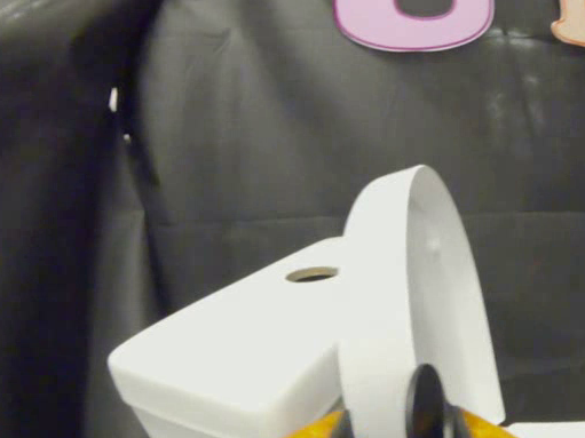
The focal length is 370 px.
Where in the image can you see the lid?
(405, 302)

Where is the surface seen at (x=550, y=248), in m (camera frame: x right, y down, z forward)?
(0.456, 0.050, 0.556)

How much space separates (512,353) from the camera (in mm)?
584

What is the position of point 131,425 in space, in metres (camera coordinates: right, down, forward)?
(-0.239, 0.281, 0.387)

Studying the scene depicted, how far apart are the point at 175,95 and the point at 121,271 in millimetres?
329

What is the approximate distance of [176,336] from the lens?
21.3 cm

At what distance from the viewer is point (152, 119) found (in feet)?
1.923

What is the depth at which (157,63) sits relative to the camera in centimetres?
58.4

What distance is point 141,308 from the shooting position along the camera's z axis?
1.712 ft

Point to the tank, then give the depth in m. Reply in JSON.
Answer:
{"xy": [234, 359], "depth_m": 0.178}

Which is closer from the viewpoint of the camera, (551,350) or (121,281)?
(121,281)

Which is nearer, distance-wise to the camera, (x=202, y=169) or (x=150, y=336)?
(x=150, y=336)

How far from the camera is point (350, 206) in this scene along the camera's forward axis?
0.606 metres

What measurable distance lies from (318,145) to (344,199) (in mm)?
109

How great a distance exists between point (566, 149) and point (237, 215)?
1.919 feet

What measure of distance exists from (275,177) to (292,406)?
488 millimetres

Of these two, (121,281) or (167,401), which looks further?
(121,281)

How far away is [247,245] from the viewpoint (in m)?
0.617

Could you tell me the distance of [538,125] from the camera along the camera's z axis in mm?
533
